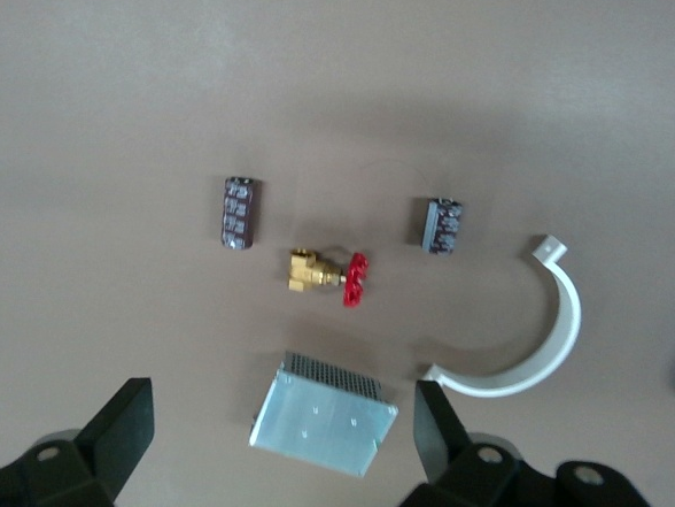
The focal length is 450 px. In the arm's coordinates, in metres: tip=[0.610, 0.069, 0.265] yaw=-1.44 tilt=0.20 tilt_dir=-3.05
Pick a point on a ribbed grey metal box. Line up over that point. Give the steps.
Ribbed grey metal box: at (323, 430)
Where the gripper would land: (302, 220)
Offset right in the image ≈ 0.016 m
Offset up in the image ≈ -0.216 m
Image right, in the arm's axes = (cos(yaw), sin(yaw)) = (cos(-1.44), sin(-1.44)) = (0.130, -0.991)
Image up, in the arm's axes = (-sin(yaw), cos(yaw)) = (0.991, 0.130)
Move = offset right · image right + offset up · image up = 0.016 · (0.130, -0.991) + (-0.216) · (0.991, 0.130) = (-0.212, -0.044) m
New position = tip + move = (0.610, 0.069) + (-0.212, -0.044) = (0.398, 0.025) m
Distance to move = √((-0.212)² + (-0.044)²) = 0.217 m
Lined up before the move (within 0.02 m)? 0.217 ≥ 0.02, so no
